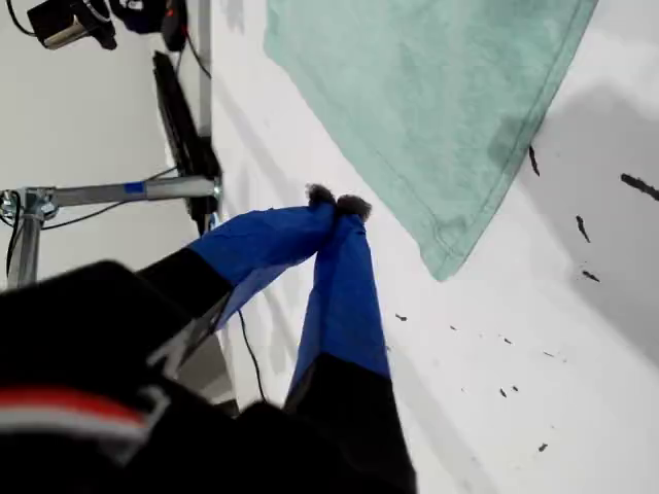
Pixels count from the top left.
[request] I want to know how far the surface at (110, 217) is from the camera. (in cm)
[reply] 114
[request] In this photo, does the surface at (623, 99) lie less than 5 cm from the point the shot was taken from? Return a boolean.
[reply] False
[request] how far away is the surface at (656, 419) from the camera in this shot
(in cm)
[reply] 14
